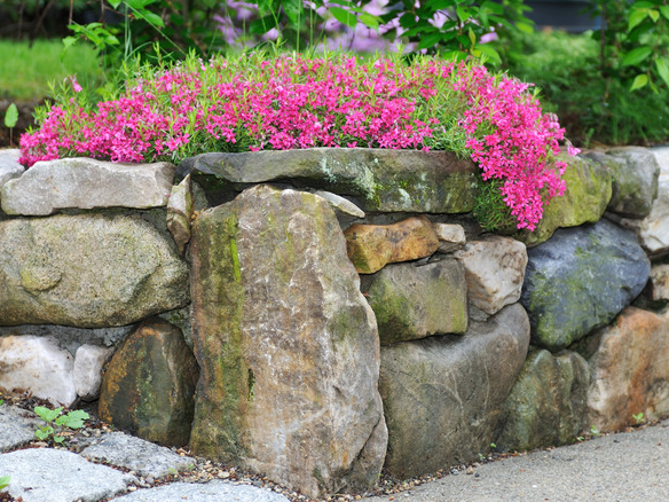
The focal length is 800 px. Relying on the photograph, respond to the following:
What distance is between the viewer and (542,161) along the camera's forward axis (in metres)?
3.13

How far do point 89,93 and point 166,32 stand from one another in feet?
2.47

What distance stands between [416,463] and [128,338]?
3.78 feet

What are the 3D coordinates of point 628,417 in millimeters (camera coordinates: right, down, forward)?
(1378, 782, 3698)

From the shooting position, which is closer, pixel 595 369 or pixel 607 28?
pixel 595 369

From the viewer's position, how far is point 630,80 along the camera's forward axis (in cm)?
456

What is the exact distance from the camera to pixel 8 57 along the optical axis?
6.66m

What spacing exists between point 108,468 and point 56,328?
76 centimetres

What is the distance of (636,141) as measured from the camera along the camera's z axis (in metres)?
4.54

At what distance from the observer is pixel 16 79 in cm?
593

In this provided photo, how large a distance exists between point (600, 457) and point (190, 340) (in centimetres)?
170

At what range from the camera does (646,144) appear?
14.4 ft

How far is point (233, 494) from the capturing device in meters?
2.53

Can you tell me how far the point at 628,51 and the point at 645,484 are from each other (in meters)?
2.75

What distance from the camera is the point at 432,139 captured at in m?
3.00

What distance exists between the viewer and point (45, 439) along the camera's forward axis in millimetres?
2860

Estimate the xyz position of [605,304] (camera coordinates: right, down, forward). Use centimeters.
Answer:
(122, 24, 356)

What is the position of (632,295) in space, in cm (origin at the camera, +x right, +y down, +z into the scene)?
(140, 21, 370)

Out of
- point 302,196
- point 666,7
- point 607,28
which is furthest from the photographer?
point 607,28

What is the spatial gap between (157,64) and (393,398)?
2541mm

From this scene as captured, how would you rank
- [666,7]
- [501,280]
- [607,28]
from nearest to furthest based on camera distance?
1. [501,280]
2. [666,7]
3. [607,28]

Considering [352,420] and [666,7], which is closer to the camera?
[352,420]
